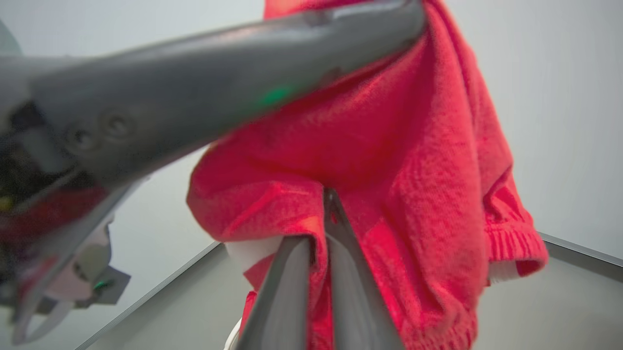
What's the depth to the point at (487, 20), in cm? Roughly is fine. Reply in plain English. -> I'd estimate 43 centimeters.
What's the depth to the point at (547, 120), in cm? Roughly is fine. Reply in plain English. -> I'd estimate 44 centimeters.
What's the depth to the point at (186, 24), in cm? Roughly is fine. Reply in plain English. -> I'd estimate 46 centimeters.
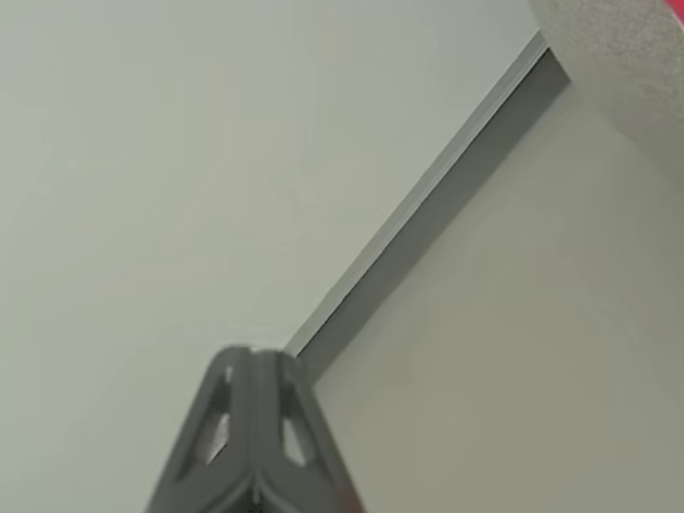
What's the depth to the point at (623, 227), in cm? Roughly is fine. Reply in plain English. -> I'd estimate 65 centimeters.
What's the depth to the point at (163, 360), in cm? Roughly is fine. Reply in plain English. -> I'd estimate 76 centimeters.
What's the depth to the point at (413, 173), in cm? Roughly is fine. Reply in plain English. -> I'd estimate 74 centimeters.
